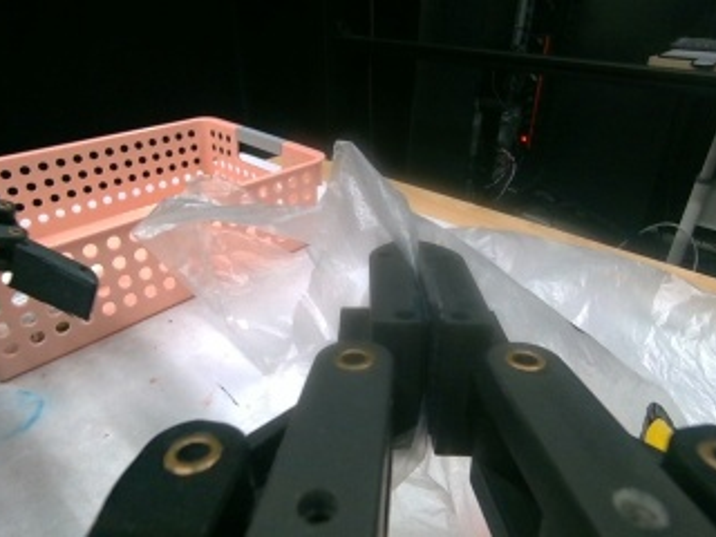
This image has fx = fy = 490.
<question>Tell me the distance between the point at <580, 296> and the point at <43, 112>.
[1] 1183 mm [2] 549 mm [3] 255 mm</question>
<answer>1</answer>
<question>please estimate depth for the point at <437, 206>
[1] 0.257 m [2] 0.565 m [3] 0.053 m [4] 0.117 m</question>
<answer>2</answer>
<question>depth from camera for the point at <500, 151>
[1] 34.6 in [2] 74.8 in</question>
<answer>2</answer>
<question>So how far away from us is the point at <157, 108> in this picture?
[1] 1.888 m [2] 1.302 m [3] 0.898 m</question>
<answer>2</answer>
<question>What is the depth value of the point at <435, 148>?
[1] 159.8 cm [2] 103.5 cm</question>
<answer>1</answer>
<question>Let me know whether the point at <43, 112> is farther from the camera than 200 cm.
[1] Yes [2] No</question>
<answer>2</answer>
